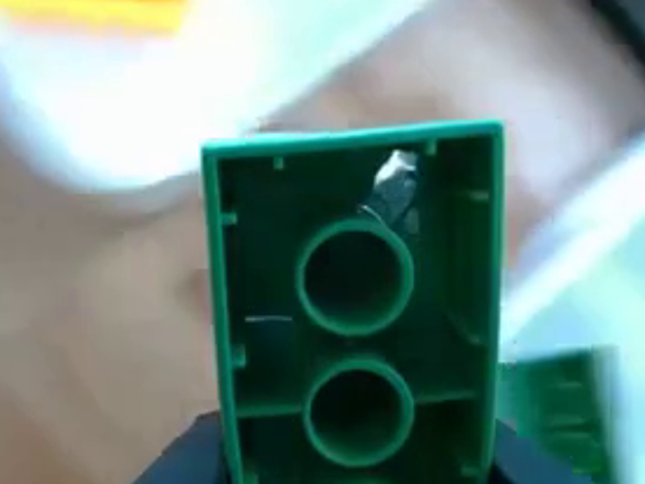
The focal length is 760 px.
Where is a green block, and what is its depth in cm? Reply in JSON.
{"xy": [356, 249], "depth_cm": 8.7}
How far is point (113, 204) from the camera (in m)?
0.250
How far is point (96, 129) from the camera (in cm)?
24.9
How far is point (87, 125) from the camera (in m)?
0.249
